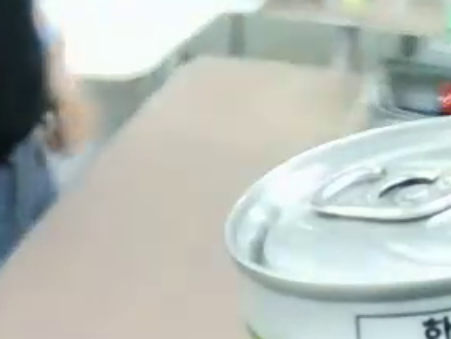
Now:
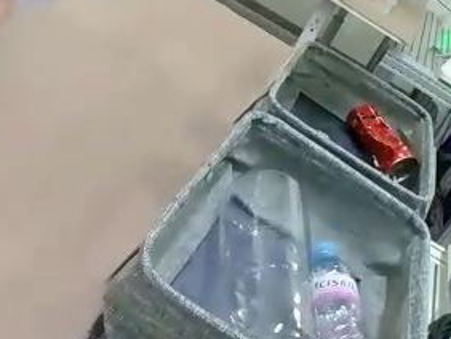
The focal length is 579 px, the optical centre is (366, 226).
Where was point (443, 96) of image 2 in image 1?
out of view
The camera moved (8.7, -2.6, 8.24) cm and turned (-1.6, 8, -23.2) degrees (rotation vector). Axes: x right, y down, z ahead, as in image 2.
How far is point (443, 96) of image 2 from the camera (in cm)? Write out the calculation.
Same point in image 1: out of view, so can't triangulate
Depth ≈ 181.6 cm
